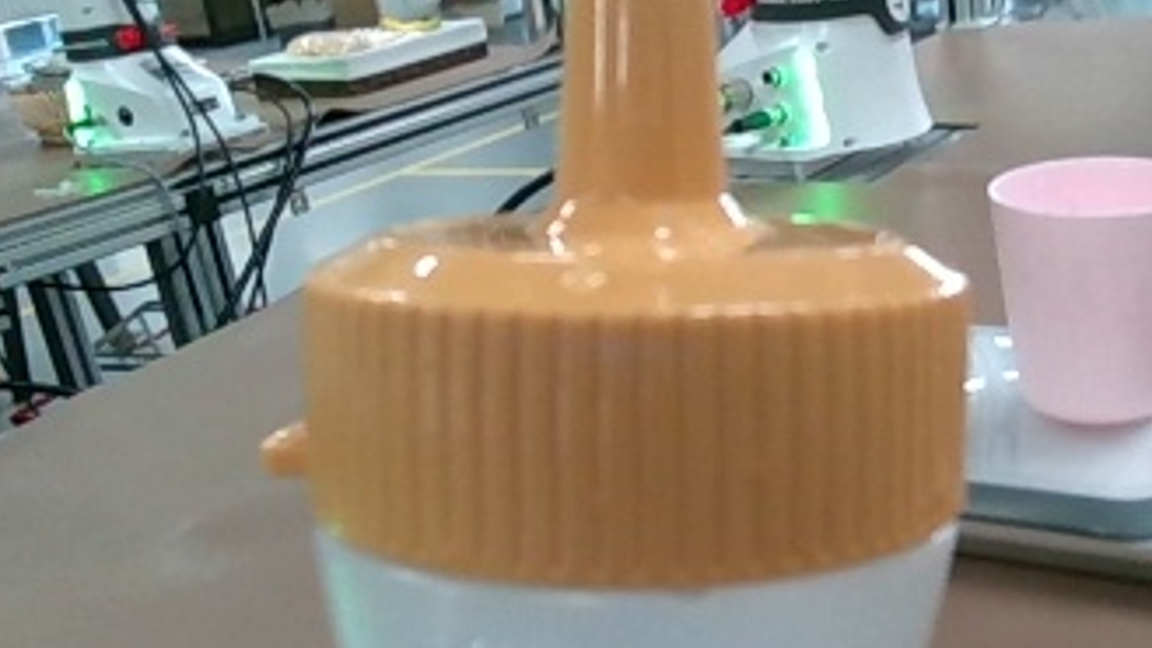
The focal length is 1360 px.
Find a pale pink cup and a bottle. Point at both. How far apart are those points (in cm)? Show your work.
Pale pink cup: at (1094, 229), depth ≈ 44.8 cm
Bottle: at (628, 450), depth ≈ 8.1 cm
Difference in the image plane ≈ 12.7 cm
Depth difference = 44.8 - 8.1 = 36.7 cm
Total distance = sqrt(difference in the image plane^2 + depth difference^2) = sqrt(12.7^2 + 36.7^2) = 38.8 cm
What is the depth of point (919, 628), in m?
0.097
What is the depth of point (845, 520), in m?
0.086
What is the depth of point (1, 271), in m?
1.336
